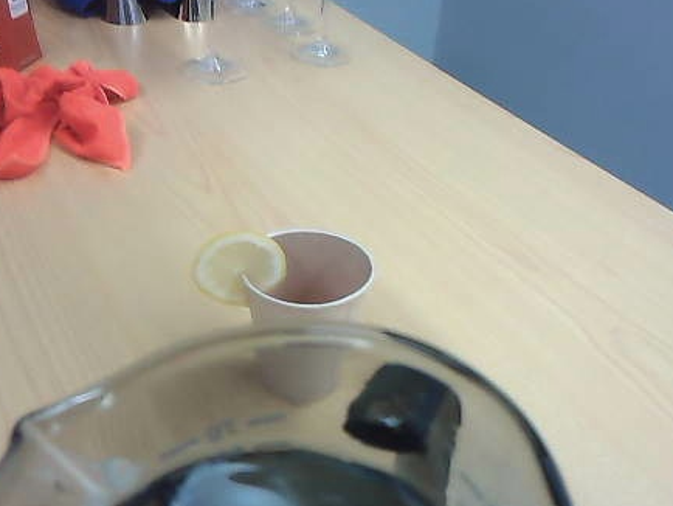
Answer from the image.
By how much does the camera's distance to the point at (210, 70) exceed its distance to the point at (557, 441), in centimeters?
41.3
By how much does the camera's distance to the point at (661, 14) exceed its distance to the point at (614, 342), in centimeters?
109.3
By how much does the camera's distance to the point at (619, 128) exceed its distance to the point at (473, 177), in centimeters?
108.4
camera to the point at (132, 56) distance pls
I need it in centimeters.
86.1
